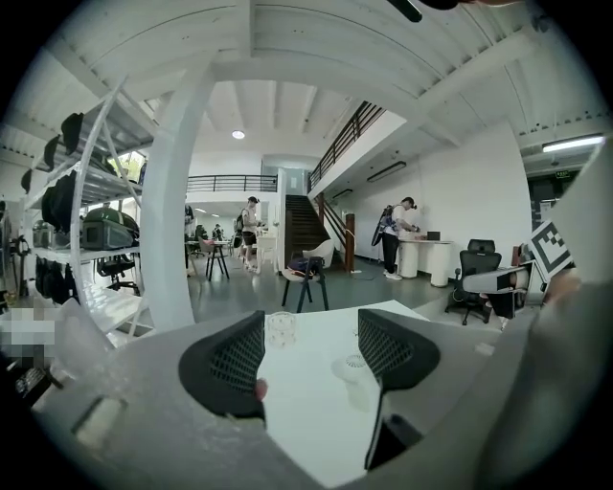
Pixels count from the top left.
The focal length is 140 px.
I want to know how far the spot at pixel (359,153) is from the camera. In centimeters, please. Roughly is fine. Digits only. 248
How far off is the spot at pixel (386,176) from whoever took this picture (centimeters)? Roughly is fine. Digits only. 339
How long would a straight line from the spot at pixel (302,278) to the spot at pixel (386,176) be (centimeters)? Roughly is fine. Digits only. 367
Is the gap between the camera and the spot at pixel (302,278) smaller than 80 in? Yes
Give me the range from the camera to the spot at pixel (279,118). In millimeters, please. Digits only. 5241
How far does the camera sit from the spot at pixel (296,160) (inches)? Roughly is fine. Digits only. 270
